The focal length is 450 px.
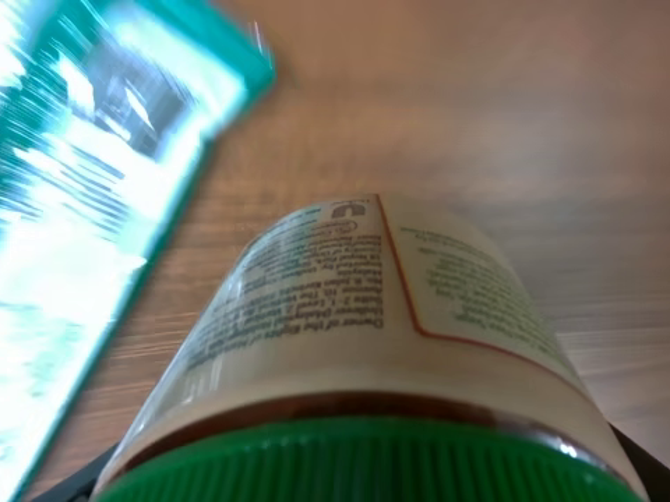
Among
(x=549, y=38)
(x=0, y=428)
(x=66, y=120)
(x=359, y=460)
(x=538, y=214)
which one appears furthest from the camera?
(x=538, y=214)

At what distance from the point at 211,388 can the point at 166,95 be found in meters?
0.16

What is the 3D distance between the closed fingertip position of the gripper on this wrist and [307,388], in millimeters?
44

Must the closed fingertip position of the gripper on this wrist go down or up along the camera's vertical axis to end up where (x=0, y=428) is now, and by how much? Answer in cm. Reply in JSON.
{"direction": "down", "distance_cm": 4.2}

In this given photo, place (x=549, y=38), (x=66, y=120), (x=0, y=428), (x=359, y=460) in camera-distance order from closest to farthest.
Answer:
(x=359, y=460) < (x=66, y=120) < (x=0, y=428) < (x=549, y=38)

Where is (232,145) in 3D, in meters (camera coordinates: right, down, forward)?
(-0.047, -0.049, 0.216)

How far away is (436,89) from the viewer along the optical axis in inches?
9.04

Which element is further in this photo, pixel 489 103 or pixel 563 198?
pixel 563 198

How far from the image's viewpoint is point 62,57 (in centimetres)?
17.8

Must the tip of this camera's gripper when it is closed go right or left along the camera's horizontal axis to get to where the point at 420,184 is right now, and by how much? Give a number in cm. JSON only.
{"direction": "right", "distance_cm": 3.8}

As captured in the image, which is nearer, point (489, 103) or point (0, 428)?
point (0, 428)

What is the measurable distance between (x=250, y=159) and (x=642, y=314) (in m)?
0.29

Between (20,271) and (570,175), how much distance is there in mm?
283

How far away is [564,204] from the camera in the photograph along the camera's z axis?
0.27 metres

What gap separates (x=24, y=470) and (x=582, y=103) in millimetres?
338

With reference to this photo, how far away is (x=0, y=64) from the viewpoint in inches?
6.89

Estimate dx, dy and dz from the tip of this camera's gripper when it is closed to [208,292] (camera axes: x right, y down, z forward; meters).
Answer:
(-0.070, -0.014, 0.137)

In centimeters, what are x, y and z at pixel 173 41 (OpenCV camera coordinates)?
(-6.3, -8.2, 18.4)

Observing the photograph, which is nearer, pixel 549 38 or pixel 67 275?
pixel 67 275

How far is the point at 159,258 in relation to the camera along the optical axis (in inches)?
8.71

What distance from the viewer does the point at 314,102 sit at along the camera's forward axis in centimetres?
21.9

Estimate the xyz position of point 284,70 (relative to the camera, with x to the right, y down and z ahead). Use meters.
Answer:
(-0.023, -0.083, 0.212)

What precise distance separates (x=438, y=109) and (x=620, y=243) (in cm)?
16.0

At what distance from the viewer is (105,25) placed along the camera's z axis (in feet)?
0.58

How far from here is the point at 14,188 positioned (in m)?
0.19

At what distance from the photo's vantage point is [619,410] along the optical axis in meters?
0.32

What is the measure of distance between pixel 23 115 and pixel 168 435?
6.73 inches
